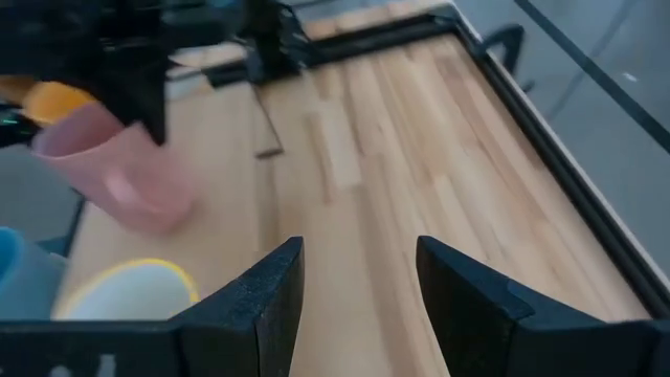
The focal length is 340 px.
> With the camera turning rightward, would whatever is at the centre of the current view leave the shot later or earlier than the blue mug @ 31,267?
later
> Suppose two grippers wait at opposite side edges of the image. Which one, left or right, has the shorter reach to the blue mug @ 31,267?
left
> A gripper heading camera-right to come level with the pink mug @ 127,173 halts here. Which error is this, stopped short or overshot?
overshot
